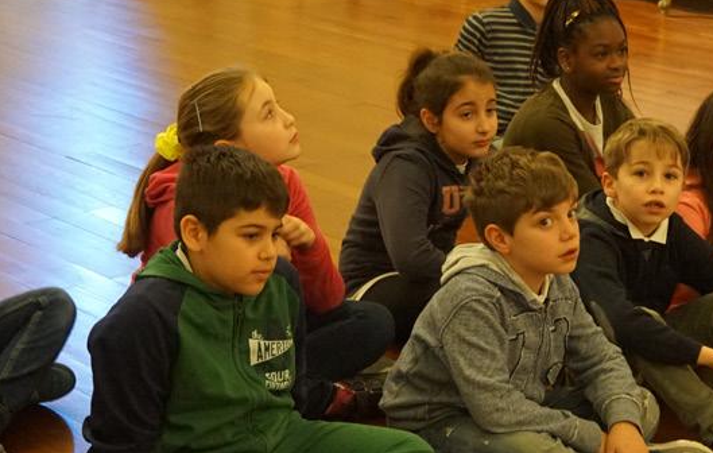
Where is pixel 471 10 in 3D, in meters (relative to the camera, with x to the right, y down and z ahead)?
(0.57, -1.08, 8.01)

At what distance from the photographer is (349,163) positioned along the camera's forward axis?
503 centimetres

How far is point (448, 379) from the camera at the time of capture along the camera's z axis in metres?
2.82

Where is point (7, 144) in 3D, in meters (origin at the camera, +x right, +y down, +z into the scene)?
(-1.13, -0.26, 5.22)

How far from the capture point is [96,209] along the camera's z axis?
14.8ft

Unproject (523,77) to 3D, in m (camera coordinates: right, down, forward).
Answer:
(0.46, -0.41, 4.46)

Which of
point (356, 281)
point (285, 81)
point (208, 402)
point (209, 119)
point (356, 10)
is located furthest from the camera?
point (356, 10)

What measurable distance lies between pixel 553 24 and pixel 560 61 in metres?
0.10

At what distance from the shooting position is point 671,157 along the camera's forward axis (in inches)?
121

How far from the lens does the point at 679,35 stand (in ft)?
24.9

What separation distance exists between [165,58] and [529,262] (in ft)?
13.3

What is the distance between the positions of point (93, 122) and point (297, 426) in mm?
3133

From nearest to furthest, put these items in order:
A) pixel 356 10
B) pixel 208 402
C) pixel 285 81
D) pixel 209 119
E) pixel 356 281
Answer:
pixel 208 402 → pixel 209 119 → pixel 356 281 → pixel 285 81 → pixel 356 10

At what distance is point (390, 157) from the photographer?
3434 mm

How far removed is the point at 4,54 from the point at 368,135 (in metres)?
1.96

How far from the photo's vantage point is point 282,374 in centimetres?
259

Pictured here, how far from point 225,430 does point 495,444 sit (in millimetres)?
496

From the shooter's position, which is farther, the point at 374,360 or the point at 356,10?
the point at 356,10

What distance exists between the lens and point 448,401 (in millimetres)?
2819

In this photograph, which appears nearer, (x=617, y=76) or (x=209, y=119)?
(x=209, y=119)

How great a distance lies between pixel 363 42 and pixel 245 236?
4.69 metres

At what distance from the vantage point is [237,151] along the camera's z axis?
2510 mm

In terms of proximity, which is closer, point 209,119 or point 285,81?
point 209,119
